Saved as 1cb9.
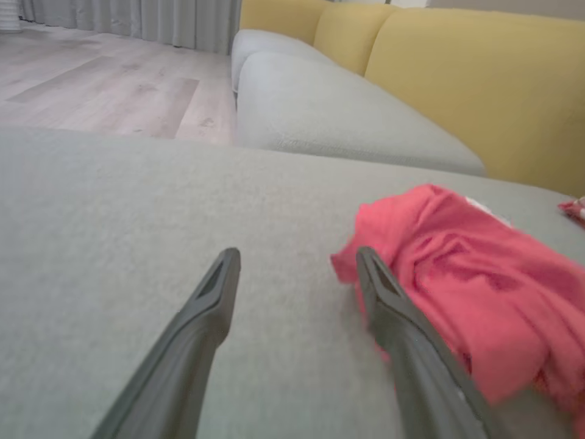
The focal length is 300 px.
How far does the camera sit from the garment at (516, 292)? about 142 mm
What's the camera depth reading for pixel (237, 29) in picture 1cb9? about 3169 mm
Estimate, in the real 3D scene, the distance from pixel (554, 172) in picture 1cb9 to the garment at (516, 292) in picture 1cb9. about 731 mm
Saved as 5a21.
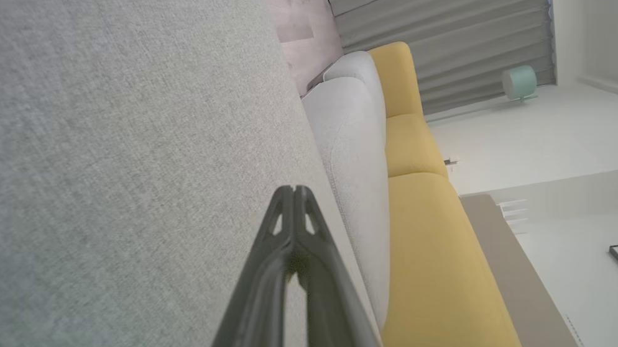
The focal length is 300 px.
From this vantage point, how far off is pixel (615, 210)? about 1721 mm
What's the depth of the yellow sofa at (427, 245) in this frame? about 1177 mm
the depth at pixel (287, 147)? about 291 mm
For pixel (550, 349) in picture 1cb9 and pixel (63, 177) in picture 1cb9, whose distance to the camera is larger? pixel (63, 177) in picture 1cb9
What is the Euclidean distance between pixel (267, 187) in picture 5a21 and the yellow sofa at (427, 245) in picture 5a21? about 1090 mm
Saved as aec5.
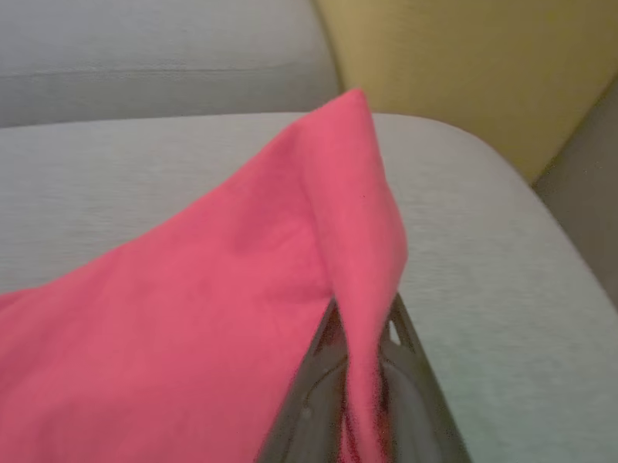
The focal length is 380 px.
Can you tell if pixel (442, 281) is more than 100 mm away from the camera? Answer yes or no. yes
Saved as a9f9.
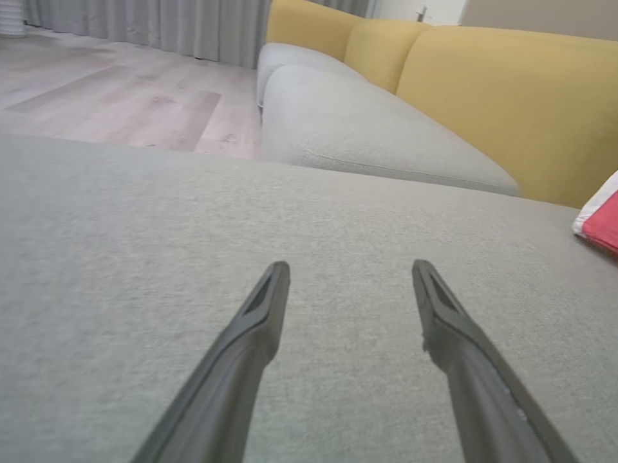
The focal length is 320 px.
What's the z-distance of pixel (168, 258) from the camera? about 203 mm
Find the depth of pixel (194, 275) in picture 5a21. about 151 mm
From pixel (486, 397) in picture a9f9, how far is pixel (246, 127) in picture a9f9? about 1764 mm
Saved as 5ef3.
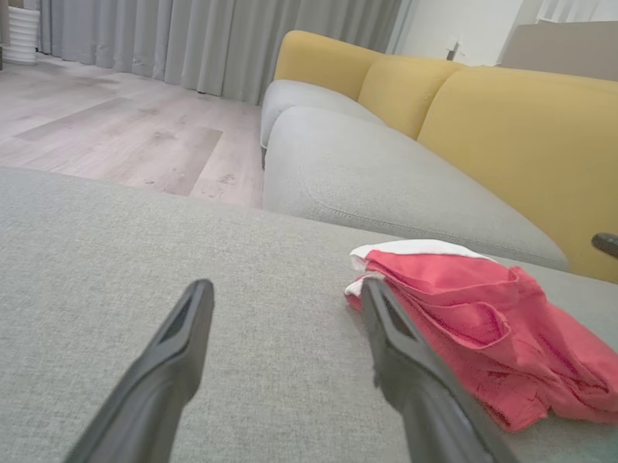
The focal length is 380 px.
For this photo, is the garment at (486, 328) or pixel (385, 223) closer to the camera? the garment at (486, 328)
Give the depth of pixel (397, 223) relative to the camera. about 654 mm
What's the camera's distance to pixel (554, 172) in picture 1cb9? about 663 mm
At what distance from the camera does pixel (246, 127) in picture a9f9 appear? about 1692 mm
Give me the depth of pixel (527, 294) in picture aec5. about 199 mm
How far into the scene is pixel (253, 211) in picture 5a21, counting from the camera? about 209 mm
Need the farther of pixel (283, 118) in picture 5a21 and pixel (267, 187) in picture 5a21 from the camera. pixel (283, 118) in picture 5a21
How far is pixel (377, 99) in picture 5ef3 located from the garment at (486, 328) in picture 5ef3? about 2261 mm
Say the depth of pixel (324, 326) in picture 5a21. about 61 mm
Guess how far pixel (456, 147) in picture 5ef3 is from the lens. about 1381 mm
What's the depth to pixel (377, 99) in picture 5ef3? about 2303 mm
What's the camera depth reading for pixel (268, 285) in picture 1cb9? about 192 mm
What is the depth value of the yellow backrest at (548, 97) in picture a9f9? about 692 mm
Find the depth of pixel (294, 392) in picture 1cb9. about 144 mm
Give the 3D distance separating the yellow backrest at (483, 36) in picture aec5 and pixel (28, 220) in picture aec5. about 379 mm
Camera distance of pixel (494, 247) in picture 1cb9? about 162 mm
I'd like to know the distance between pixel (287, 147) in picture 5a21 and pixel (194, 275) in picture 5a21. about 164 mm
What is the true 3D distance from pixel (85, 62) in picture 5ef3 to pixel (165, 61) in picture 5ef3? about 690 mm
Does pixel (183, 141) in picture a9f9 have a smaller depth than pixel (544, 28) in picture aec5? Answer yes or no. no
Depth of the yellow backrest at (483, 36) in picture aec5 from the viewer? about 351 mm
